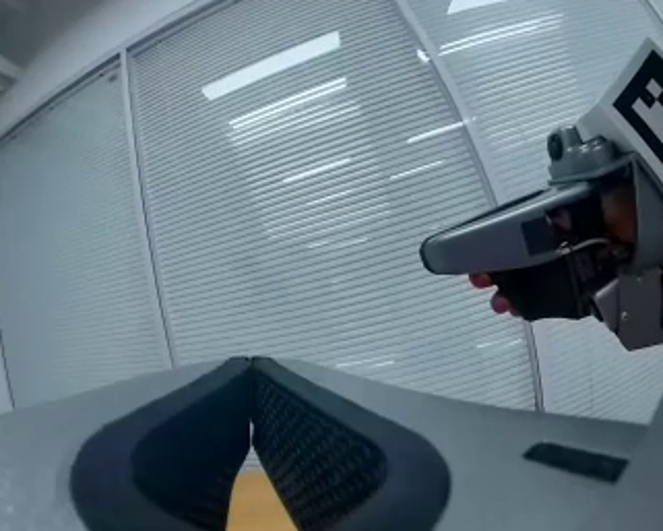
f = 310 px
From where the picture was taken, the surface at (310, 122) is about ninety-three centimetres away.
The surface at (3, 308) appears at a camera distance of one hundred seven centimetres.
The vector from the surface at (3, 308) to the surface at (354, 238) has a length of one hundred seventy-seven centimetres.
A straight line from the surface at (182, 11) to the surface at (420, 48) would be ninety-seven centimetres long.
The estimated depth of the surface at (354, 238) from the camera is ninety-three centimetres.
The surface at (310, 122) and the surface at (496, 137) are fifty-eight centimetres apart.
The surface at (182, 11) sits ninety-two centimetres from the camera.
